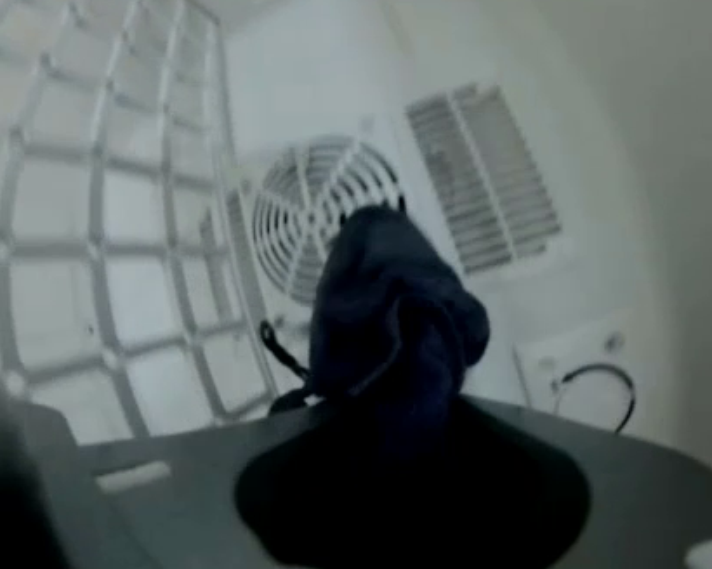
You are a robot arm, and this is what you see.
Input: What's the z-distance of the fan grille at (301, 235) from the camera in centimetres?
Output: 11.0 centimeters
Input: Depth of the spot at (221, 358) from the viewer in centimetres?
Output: 15.3 centimeters
